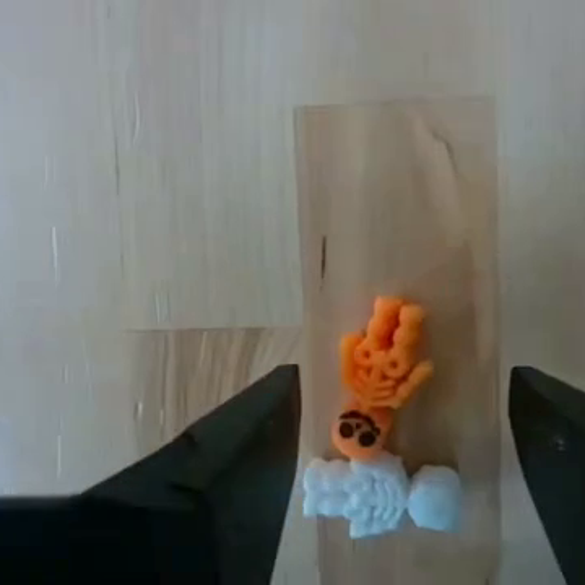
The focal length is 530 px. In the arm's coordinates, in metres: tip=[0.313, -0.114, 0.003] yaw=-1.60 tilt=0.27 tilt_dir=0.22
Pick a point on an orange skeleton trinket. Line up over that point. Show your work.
Orange skeleton trinket: pixel (379, 372)
Spot straight below the gripper: (407, 389)
Offset right in the image ≈ -0.006 m
Offset up in the image ≈ 0.004 m
Image right, in the arm's axes = (cos(yaw), sin(yaw)) = (cos(-1.60), sin(-1.60)) = (-0.029, -1.000)
Image up, in the arm's axes = (-sin(yaw), cos(yaw)) = (1.000, -0.029)
Move = offset right * image right + offset up * image up = -0.006 * (-0.029, -1.000) + 0.004 * (1.000, -0.029) = (0.004, 0.006) m
Target = tip + move = (0.313, -0.114) + (0.004, 0.006) = (0.317, -0.108) m
Distance to move = sqrt(0.004^2 + 0.006^2) = 0.007 m
Already lined up (within 0.02 m)? 0.007 < 0.02, so yes
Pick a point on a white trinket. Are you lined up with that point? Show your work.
White trinket: pixel (379, 491)
Spot straight below the gripper: (407, 389)
Offset right in the image ≈ -0.006 m
Offset up in the image ≈ -0.022 m
Image right, in the arm's axes = (cos(yaw), sin(yaw)) = (cos(-1.60), sin(-1.60)) = (-0.029, -1.000)
Image up, in the arm's axes = (-sin(yaw), cos(yaw)) = (1.000, -0.029)
Move = offset right * image right + offset up * image up = -0.006 * (-0.029, -1.000) + (-0.022) * (1.000, -0.029) = (-0.022, 0.007) m
Target = tip + move = (0.313, -0.114) + (-0.022, 0.007) = (0.291, -0.107) m
Distance to move = sqrt((-0.022)^2 + 0.007^2) = 0.023 m
Lined up (within 0.02 m)? 0.023 >= 0.02, so no
